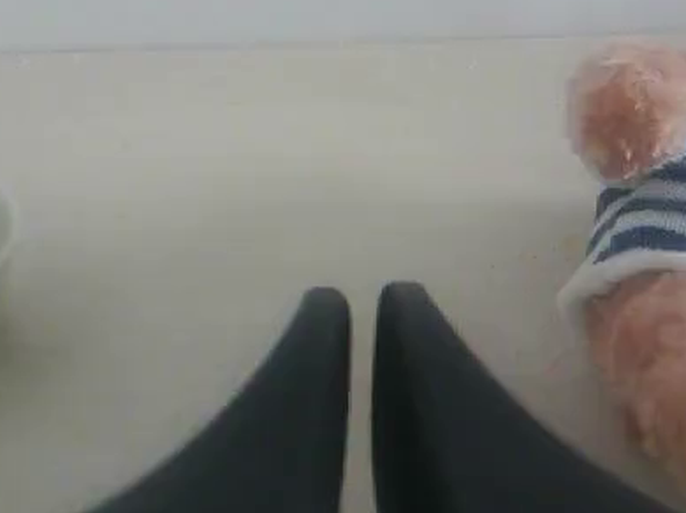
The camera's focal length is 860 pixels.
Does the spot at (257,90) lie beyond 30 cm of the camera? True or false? true
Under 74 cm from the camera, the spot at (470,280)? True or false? true
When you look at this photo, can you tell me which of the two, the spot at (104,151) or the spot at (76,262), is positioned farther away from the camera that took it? Comparing how far the spot at (104,151) and the spot at (76,262) are from the camera, the farther is the spot at (104,151).
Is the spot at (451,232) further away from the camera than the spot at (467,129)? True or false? false
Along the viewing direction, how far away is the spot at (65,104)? From the lens, the spot at (65,104) is about 62.8 cm away.
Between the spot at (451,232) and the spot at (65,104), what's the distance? The spot at (451,232) and the spot at (65,104) sit about 32.3 cm from each other.
